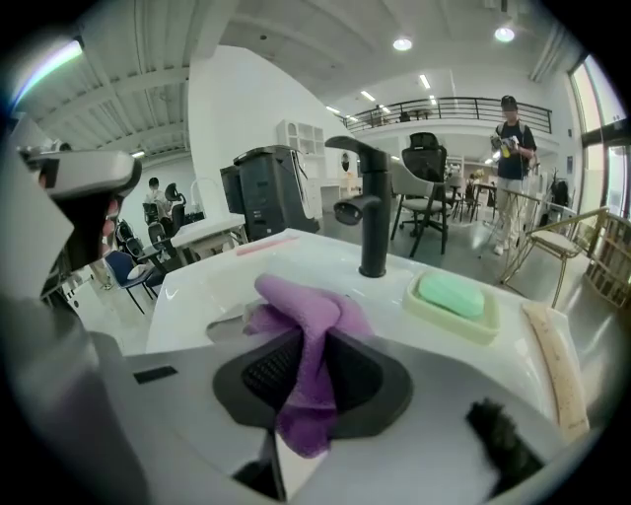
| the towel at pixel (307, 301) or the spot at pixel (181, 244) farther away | The spot at pixel (181, 244) |
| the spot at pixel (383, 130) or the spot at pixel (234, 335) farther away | The spot at pixel (383, 130) |
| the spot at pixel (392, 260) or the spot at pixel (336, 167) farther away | The spot at pixel (336, 167) |
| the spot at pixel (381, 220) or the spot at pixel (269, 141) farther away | The spot at pixel (269, 141) |
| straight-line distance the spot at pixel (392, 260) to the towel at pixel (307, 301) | 20.2 cm |
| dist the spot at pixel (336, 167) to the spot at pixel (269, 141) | 166.1 cm |
